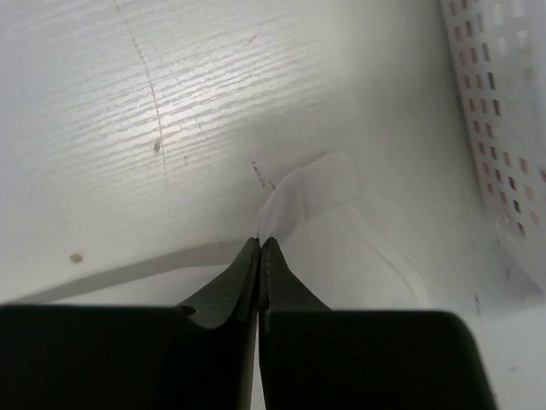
The picture puts the point at [234, 275] at a depth of 10.0 centimetres.
Seen from the camera, the point at [301, 175] lies at a depth of 18.1 centimetres.
The camera is separated from the point at [247, 192] by 18.1 centimetres.
The estimated depth of the point at [445, 301] from the camera is 20.3 centimetres.
The camera is separated from the point at [449, 258] by 19.7 centimetres.
From the camera's viewpoint, the closer of the point at [55, 90] and the point at [452, 205] is the point at [55, 90].
Straight-line distance, the point at [234, 275] to the point at [301, 175]: 9.2 centimetres.
